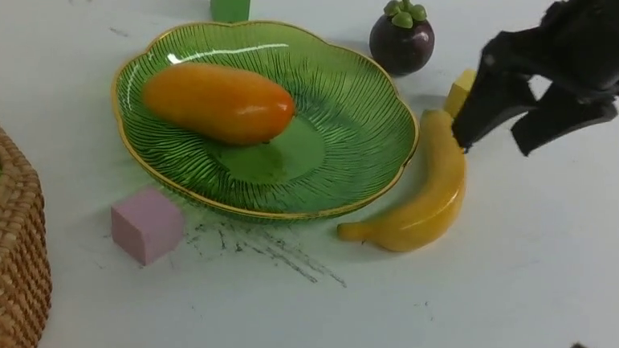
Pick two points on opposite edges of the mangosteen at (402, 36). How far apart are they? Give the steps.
True size: about 6.1 cm
Edges: (379, 18), (429, 58)
Size in the image = sqrt((429 - 379)^2 + (58 - 18)^2) = 64 px
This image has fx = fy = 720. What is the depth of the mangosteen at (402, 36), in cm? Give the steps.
Depth = focal length * true size / size in the image = 720 * 6.1 / 64 = 68.6 cm
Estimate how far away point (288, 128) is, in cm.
63.2
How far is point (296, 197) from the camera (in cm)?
57.5
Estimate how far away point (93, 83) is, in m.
0.643
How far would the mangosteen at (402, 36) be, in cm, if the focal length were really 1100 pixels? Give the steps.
Depth = focal length * true size / size in the image = 1100 * 6.1 / 64 = 104.8 cm
